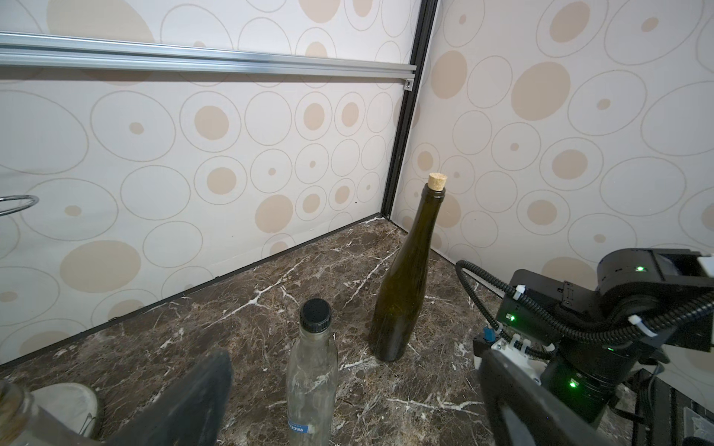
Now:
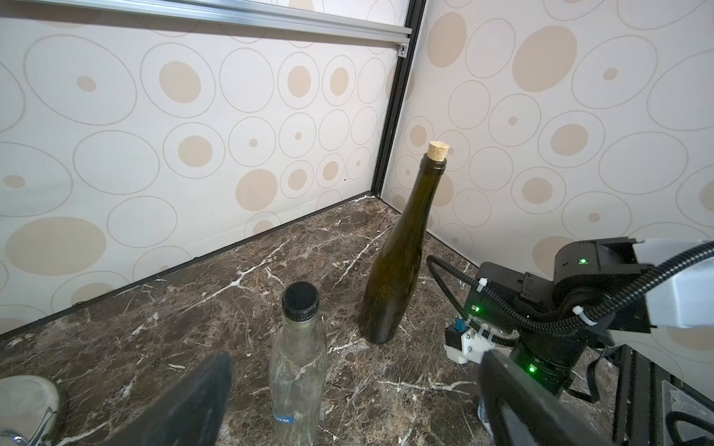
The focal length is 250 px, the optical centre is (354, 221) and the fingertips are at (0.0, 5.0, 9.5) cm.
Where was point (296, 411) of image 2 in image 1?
[309, 423]
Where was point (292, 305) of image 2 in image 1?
[307, 317]
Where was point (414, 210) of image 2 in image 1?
[418, 234]
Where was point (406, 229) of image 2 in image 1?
[411, 251]
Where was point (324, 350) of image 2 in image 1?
[335, 365]
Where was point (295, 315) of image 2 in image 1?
[311, 327]
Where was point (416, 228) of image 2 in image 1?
[420, 251]
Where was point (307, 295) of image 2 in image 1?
[322, 308]
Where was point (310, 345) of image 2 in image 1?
[324, 357]
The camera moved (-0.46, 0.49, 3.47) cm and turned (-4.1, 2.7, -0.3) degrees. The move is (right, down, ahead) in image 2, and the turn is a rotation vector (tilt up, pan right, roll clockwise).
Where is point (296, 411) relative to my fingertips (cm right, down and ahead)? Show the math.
In image 1: (309, 423)
Lens distortion: small, but non-square pixels can throw off triangulation
Depth ≈ 25.8 cm
Right of the camera ≈ -6.0 cm
Down from the camera ≈ 18.4 cm
From the fingertips = (right, down, depth) - fingertips = (-6.0, 18.4, 25.8) - (0.0, 5.0, 9.5) = (-6.0, 13.4, 16.3) cm
Between the fingers? no
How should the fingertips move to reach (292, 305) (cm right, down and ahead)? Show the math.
In image 1: (307, 317)
Lens distortion: small
With the camera's turn undone = (307, 317) rotated by (4.1, -2.7, 0.3) degrees = (296, 298)
Shift in y = 298 - 305 = -7 px, too small to triangulate
Depth ≈ 18.7 cm
Right of the camera ≈ -4.6 cm
Down from the camera ≈ 5.9 cm
From the fingertips = (right, down, depth) - fingertips = (-4.6, 5.9, 18.7) - (0.0, 5.0, 9.5) = (-4.6, 0.9, 9.2) cm
Between the fingers? no
